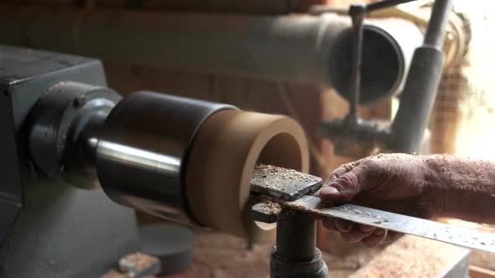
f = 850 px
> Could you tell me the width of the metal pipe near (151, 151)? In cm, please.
About 12.8cm
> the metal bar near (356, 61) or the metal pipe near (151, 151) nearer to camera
The metal pipe
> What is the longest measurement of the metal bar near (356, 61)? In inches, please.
About 6.9in
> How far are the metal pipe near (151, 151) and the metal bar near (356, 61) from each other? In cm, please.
About 45.1cm
